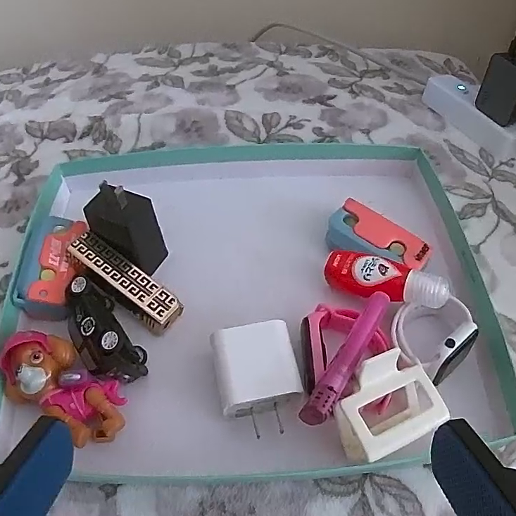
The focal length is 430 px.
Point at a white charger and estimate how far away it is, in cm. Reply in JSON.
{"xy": [251, 367], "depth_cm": 21.4}
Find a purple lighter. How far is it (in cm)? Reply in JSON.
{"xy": [346, 356], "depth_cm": 20.6}
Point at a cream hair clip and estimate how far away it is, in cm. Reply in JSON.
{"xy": [388, 412], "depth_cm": 20.1}
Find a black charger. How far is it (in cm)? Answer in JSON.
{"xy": [128, 222], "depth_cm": 23.8}
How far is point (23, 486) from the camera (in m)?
0.076
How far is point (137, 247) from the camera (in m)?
0.252
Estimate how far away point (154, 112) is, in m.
0.392
